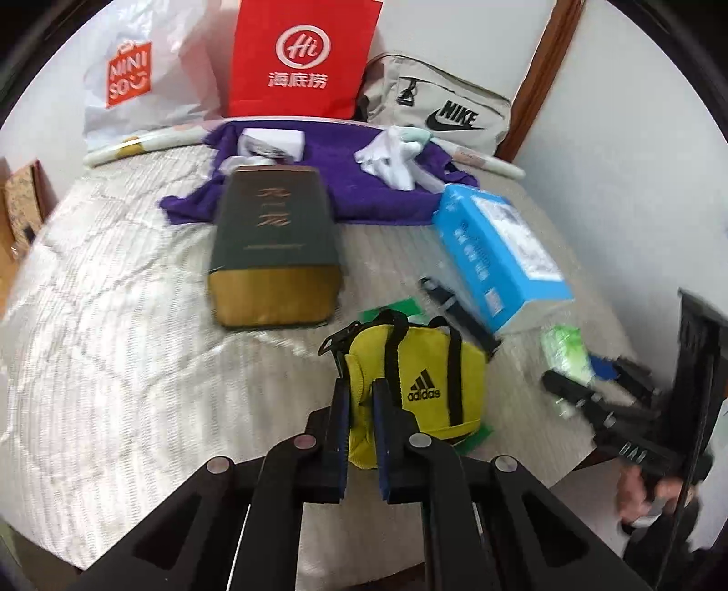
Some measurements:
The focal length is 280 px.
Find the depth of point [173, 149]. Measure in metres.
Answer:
0.301 m or so.
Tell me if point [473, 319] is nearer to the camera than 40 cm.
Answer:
Yes.
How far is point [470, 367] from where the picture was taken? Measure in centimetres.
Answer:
Its depth is about 15.4 cm.
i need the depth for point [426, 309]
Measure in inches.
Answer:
Point [426, 309] sits about 9.2 in away.
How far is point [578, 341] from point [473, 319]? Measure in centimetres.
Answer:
About 10.2 cm.
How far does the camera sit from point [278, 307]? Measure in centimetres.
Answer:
Around 16.9 cm.
